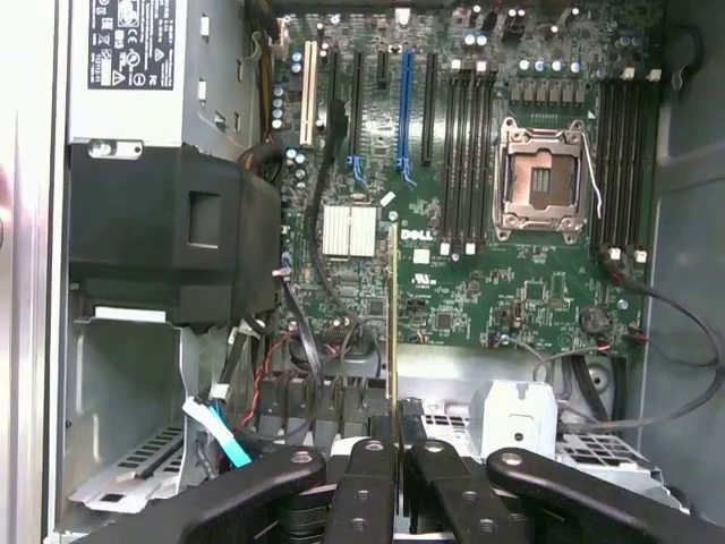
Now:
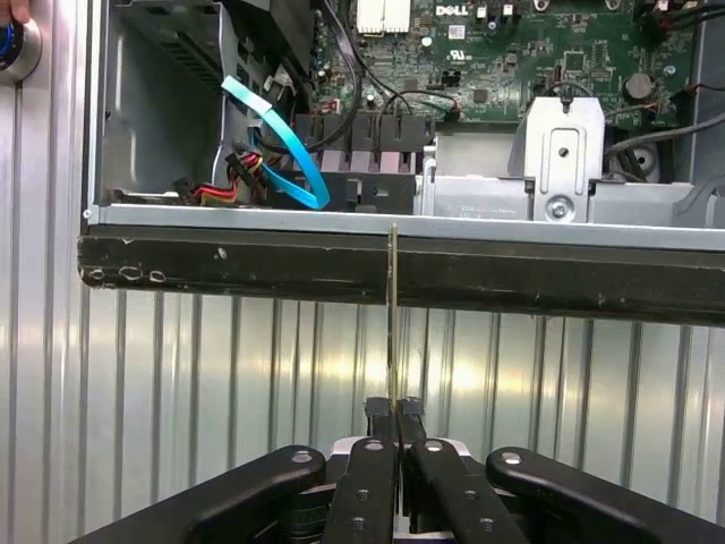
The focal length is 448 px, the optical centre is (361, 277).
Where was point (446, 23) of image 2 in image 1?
[411, 247]
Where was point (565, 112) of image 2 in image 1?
[521, 399]
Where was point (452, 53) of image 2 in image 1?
[417, 277]
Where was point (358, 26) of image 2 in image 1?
[324, 248]
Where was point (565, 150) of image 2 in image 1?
[521, 435]
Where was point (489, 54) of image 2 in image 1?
[453, 280]
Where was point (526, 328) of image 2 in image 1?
out of view
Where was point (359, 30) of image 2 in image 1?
[325, 251]
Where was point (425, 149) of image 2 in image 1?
hidden
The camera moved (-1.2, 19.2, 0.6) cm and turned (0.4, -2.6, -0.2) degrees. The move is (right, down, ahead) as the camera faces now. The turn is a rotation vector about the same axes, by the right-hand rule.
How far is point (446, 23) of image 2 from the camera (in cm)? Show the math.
In image 1: (411, 247)
Lens distortion: small
Without the rotation = (411, 247) rotated by (-0.4, 2.6, 0.2) degrees = (432, 250)
Disparity in y = 250 − 23 = 227 px
Pixels from centre = 250 − 277 = -27 px
Depth = (focal length × move down − pixels from centre × move ahead) / disparity = (448 × 19.2 − (-27) × 0.6) / 227 = (8601.6 − (-16.2)) / 227 = 8617.8 / 227 = 38.0 cm
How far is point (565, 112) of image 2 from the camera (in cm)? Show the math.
In image 1: (521, 399)
Lens distortion: small
Without the rotation = (521, 399) rotated by (-0.4, 2.6, 0.2) degrees = (544, 405)
Disparity in y = 405 − 112 = 293 px
Pixels from centre = 405 − 277 = 128 px
Depth = (focal length × move down − pixels from centre × move ahead) / disparity = (448 × 19.2 − 128 × 0.6) / 293 = (8601.6 − 76.8) / 293 = 8524.8 / 293 = 29.1 cm
